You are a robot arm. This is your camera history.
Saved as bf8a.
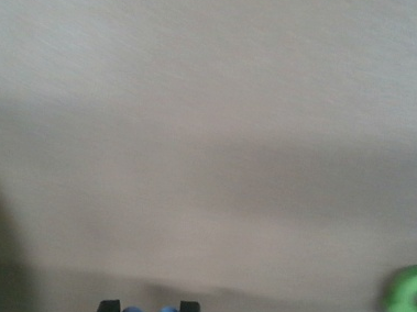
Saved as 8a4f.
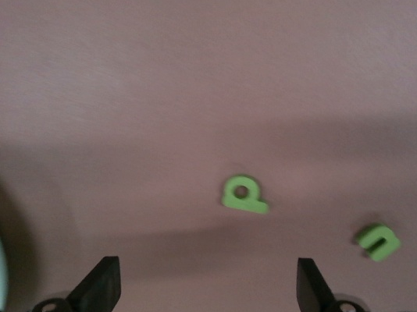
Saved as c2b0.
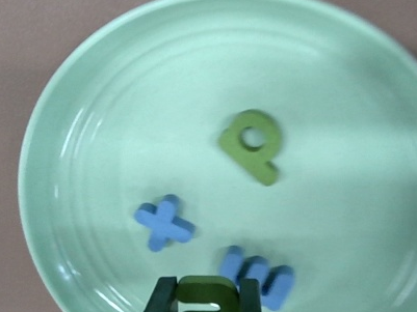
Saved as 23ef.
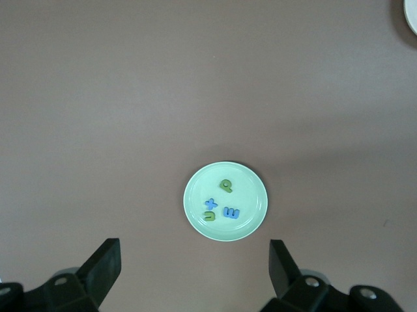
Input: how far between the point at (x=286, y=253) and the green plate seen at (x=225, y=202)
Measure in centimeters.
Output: 49.4
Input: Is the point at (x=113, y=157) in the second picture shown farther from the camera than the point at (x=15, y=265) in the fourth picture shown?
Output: No.
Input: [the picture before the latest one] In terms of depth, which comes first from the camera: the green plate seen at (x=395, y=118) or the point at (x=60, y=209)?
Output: green plate seen at (x=395, y=118)
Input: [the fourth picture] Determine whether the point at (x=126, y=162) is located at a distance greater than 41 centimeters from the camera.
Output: Yes.
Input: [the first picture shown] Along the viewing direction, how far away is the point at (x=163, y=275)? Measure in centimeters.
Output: 17.7
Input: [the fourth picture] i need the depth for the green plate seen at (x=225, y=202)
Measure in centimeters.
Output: 62.2
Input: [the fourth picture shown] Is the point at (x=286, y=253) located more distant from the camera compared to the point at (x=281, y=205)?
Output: No.
